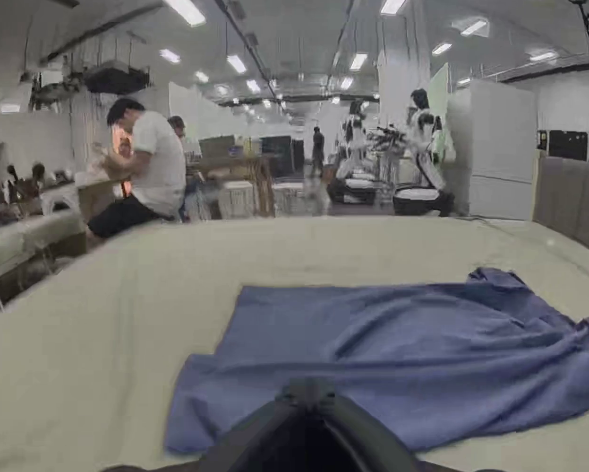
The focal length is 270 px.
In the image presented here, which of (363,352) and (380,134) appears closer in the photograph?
(363,352)

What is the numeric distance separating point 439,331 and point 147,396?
0.413 meters

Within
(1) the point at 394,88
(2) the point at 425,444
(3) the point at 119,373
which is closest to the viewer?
(2) the point at 425,444

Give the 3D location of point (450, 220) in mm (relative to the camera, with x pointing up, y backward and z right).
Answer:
(79, -1027, 666)

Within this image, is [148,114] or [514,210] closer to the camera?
[148,114]

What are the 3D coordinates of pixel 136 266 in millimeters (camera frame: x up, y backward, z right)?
(-76, -679, -449)

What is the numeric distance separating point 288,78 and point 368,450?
8536 mm

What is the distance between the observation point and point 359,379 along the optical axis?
0.883 feet

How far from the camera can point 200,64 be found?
6466 millimetres

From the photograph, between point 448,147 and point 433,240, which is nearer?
point 433,240

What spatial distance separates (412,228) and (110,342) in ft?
3.117

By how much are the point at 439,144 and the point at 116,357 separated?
3.776 meters

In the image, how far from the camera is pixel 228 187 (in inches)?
111.59

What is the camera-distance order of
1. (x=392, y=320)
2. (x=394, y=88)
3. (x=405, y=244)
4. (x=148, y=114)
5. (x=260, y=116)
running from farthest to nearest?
(x=260, y=116), (x=394, y=88), (x=148, y=114), (x=405, y=244), (x=392, y=320)

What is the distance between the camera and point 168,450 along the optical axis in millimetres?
191

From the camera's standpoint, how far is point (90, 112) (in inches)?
214.64

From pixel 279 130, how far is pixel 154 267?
7.655 metres

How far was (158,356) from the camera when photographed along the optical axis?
33.2 cm

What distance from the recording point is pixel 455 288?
17.37 inches

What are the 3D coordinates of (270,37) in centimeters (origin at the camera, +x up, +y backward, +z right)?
(595.5, -667.8, -76.3)

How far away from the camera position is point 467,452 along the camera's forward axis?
16.3 cm

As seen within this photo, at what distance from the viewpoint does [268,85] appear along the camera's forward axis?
23.714 feet

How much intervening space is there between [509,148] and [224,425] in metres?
3.747
